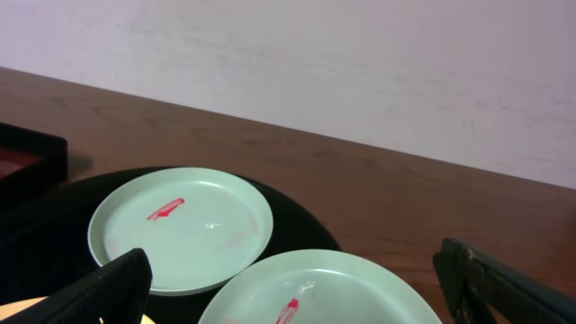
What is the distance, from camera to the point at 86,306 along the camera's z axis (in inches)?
2.64

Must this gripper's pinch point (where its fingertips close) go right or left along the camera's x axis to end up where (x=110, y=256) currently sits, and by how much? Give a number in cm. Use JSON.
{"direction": "left", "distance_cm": 16.6}

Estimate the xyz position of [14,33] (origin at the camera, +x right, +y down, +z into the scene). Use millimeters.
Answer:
(-596, -280, 639)

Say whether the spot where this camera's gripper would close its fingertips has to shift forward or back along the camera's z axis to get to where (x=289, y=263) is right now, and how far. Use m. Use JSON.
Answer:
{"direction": "forward", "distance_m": 0.185}

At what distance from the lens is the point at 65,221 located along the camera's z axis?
30.7 cm

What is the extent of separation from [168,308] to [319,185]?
0.896ft

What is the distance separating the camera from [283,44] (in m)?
0.54

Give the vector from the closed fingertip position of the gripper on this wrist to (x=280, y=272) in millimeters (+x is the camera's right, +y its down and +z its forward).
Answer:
(-5, 70, 179)

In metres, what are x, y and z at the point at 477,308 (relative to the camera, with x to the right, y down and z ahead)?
(0.054, 0.041, 0.081)

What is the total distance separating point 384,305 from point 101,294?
24.1 centimetres

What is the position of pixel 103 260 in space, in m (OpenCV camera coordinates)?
(-0.166, 0.091, 0.264)

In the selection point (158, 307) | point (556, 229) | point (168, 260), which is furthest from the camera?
point (556, 229)

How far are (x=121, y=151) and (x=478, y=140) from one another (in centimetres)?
64.1

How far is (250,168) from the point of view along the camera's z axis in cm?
46.7

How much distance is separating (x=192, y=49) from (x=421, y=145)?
19.70 inches

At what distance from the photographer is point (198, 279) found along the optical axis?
27.0cm

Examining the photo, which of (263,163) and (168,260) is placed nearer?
(168,260)

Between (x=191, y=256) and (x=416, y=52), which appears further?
(x=416, y=52)

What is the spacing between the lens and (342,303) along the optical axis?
0.838 ft

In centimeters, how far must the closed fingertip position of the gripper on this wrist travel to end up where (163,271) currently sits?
22.2

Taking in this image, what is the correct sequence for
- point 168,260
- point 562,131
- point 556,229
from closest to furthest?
1. point 168,260
2. point 556,229
3. point 562,131

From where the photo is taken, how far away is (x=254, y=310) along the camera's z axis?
24.3 cm

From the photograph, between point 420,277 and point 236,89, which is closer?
point 420,277

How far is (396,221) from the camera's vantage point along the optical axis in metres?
0.40

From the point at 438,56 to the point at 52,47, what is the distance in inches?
31.33

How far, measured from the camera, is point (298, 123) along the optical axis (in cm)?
61.6

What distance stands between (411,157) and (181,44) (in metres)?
0.52
